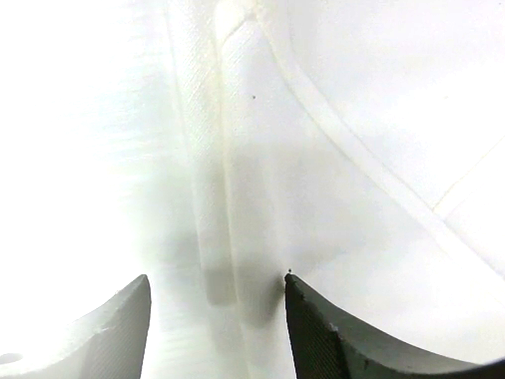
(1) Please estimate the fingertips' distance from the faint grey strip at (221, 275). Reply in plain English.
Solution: The distance from the fingertips to the faint grey strip at (221, 275) is 1.5 cm.
